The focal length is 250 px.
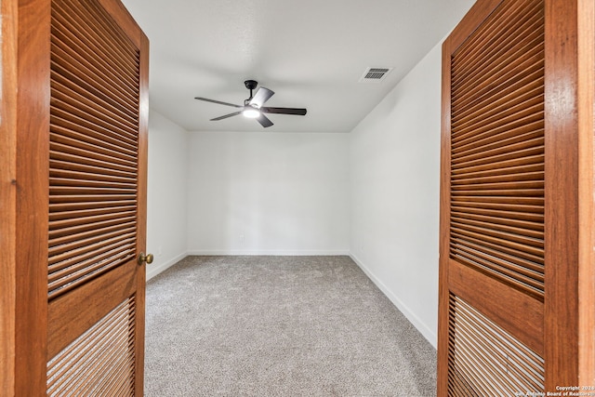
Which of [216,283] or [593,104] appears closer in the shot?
[593,104]

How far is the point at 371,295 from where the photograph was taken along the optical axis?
3164mm

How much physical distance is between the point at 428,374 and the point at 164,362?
193cm

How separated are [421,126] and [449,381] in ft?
6.43

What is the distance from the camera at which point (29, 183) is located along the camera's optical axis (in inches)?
24.7

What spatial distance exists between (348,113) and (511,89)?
3.20 m

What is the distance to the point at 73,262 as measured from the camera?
81 centimetres

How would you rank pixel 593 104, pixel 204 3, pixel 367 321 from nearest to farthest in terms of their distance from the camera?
pixel 593 104 < pixel 204 3 < pixel 367 321

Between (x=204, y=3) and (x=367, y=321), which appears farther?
(x=367, y=321)

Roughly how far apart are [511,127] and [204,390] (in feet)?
7.03

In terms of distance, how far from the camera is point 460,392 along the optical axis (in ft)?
3.60

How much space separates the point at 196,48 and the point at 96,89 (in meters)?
1.53

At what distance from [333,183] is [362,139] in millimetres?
1157

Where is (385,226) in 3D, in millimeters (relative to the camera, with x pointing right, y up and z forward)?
(1138, -361, 3291)

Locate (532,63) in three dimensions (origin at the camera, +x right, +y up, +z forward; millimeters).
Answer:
(725, 416, 784)

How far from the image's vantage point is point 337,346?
2.11 meters

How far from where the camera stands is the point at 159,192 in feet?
13.1

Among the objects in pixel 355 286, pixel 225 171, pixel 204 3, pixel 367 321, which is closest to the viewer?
pixel 204 3

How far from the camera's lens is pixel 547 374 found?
0.69 meters

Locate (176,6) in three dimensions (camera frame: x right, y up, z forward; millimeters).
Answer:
(-794, 1260, 1663)

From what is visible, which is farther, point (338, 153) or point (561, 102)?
point (338, 153)

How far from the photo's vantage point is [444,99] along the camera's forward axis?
1.27m

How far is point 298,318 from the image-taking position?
8.45 ft
